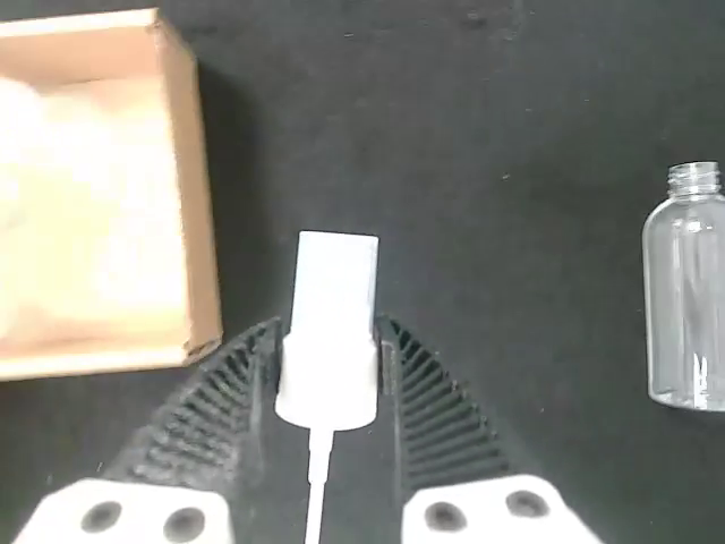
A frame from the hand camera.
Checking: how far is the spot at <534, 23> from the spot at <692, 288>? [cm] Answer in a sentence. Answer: The actual distance between the spot at <534, 23> and the spot at <692, 288> is close to 15.0 cm.
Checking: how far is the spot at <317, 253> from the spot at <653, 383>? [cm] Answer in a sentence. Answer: The actual distance between the spot at <317, 253> and the spot at <653, 383> is close to 20.8 cm.
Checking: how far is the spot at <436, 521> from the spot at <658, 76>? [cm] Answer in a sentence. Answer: The actual distance between the spot at <436, 521> and the spot at <658, 76> is close to 26.7 cm.
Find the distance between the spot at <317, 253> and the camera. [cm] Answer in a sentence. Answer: The distance from the camera to the spot at <317, 253> is 12.4 cm.
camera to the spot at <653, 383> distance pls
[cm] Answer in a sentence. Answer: The spot at <653, 383> appears at a camera distance of 25.1 cm.
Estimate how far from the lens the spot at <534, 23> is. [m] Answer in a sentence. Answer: The estimated depth of the spot at <534, 23> from the camera is 0.263 m.
